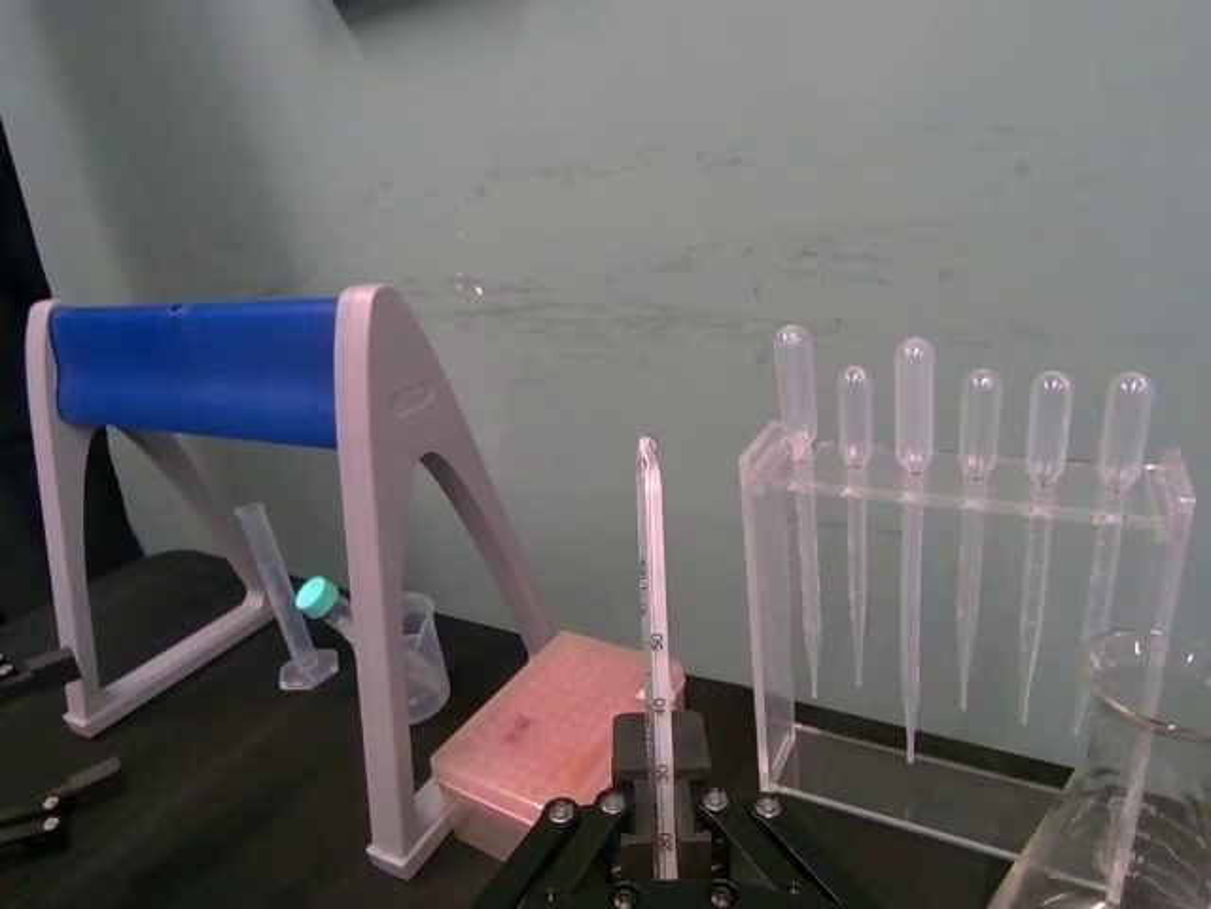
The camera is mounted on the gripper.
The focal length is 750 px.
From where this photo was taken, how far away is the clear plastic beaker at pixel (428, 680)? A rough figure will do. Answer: 47 cm
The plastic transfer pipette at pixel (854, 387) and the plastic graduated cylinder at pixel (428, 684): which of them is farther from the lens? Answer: The plastic graduated cylinder
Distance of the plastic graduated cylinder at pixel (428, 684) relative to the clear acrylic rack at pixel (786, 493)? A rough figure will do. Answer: 27 cm
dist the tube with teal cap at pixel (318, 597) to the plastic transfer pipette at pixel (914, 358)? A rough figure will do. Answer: 33 cm
